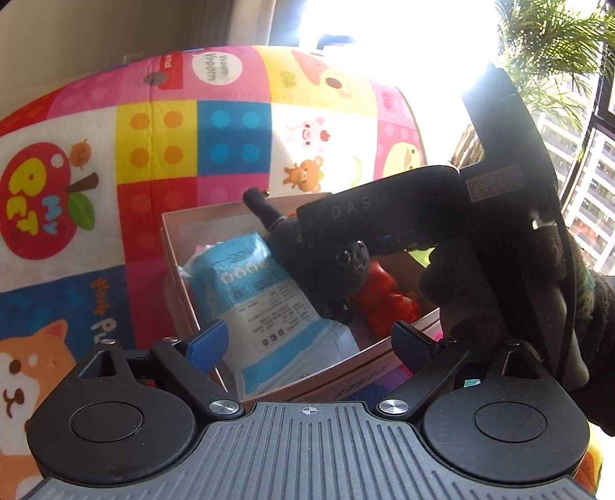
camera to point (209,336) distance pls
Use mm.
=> 117
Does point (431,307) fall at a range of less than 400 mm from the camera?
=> Yes.
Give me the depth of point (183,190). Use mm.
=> 311
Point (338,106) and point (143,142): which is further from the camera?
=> point (338,106)
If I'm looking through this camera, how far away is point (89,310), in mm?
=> 213
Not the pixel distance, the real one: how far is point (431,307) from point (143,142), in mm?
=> 342
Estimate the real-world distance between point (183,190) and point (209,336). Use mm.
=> 246
